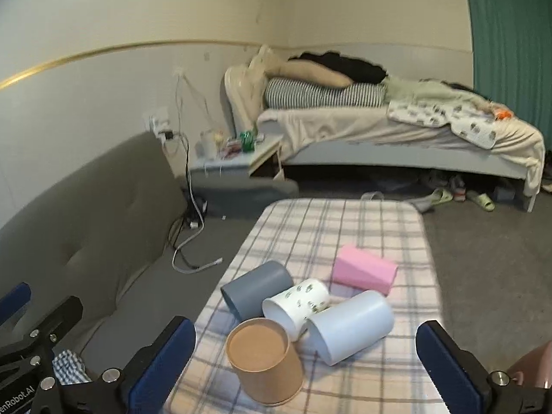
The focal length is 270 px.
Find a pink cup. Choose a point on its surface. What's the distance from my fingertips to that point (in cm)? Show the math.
Where the fingertips would meet: at (308, 315), depth ≈ 12.9 cm
Pink cup: at (361, 269), depth ≈ 40.7 cm
Forward = object depth - fingertip depth = 40.7 - 12.9 = 27.8 cm
Right of the fingertips ≈ 8.4 cm
Down from the fingertips ≈ 0.6 cm
Total distance = √(forward² + right² + down²) = √(27.8² + 8.4² + 0.6²) = 29.0 cm
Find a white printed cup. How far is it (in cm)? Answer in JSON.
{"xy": [293, 306], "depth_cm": 34.5}
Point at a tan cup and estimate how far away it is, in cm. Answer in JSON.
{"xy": [260, 351], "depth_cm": 27.3}
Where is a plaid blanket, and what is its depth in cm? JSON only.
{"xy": [372, 409], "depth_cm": 27.0}
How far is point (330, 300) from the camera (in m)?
0.428
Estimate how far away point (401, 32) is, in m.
2.108
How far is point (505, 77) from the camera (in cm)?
200.2
